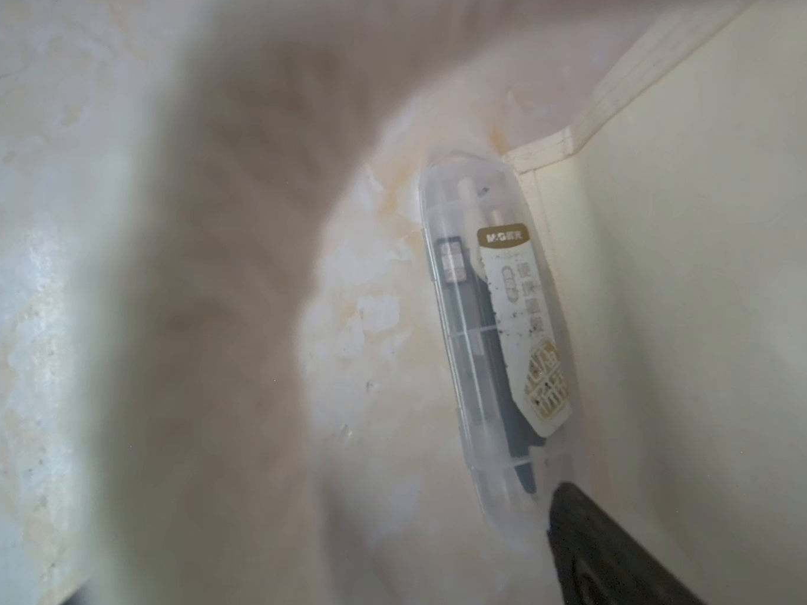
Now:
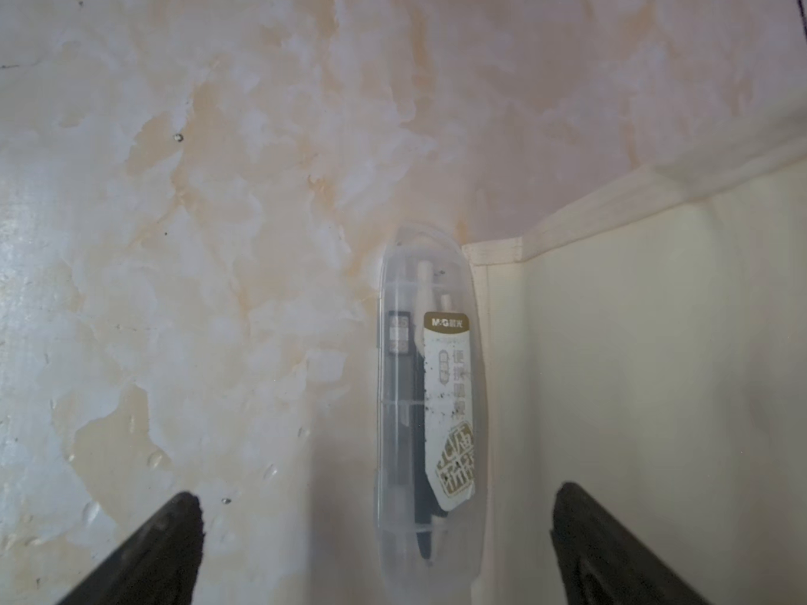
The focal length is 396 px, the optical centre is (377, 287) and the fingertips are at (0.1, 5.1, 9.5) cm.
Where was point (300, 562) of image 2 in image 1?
[395, 520]
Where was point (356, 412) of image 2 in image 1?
[424, 354]
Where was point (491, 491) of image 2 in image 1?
[586, 407]
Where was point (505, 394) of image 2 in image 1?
[581, 302]
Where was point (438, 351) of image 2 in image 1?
[500, 268]
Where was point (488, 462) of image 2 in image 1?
[577, 377]
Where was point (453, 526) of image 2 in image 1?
[554, 453]
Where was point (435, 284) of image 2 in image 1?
[481, 201]
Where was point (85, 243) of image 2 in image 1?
[110, 235]
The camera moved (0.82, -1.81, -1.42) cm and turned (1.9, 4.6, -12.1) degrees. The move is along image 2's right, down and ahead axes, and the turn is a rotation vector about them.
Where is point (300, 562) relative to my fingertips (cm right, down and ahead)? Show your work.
In image 1: (395, 520)
Lens distortion: small, but non-square pixels can throw off triangulation
Depth by eye ~ 15.2 cm
Right of the camera ~ -3.0 cm
Down from the camera ~ 9.9 cm
From the fingertips = (right, down, depth) - fingertips = (-3.0, 9.9, 15.2) - (0.1, 5.1, 9.5) = (-3.1, 4.8, 5.7) cm
If I closed now, would that point be between the fingertips? no
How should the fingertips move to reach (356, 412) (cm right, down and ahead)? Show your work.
In image 1: (424, 354)
Lens distortion: small, but non-square pixels can throw off triangulation
Depth by eye ~ 16.8 cm
Right of the camera ~ -0.9 cm
Down from the camera ~ 5.0 cm
From the fingertips = (right, down, depth) - fingertips = (-0.9, 5.0, 16.8) - (0.1, 5.1, 9.5) = (-1.0, -0.1, 7.3) cm
If I closed now, would that point be between the fingertips? no
